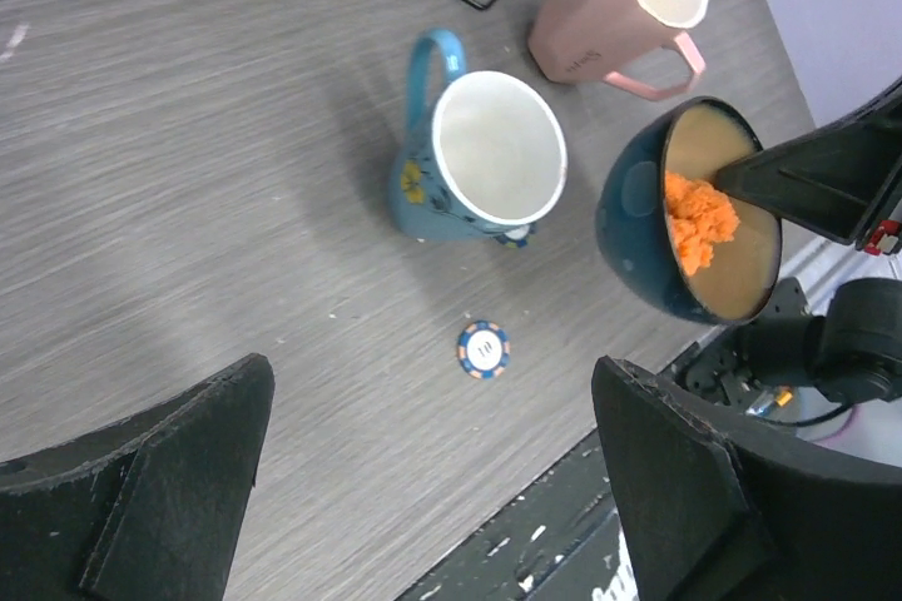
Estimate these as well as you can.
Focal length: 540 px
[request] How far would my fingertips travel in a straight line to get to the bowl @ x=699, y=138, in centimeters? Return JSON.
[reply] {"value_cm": 24.8}
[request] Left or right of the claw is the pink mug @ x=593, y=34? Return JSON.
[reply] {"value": "right"}
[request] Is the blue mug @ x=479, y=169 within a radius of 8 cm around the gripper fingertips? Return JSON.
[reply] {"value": false}
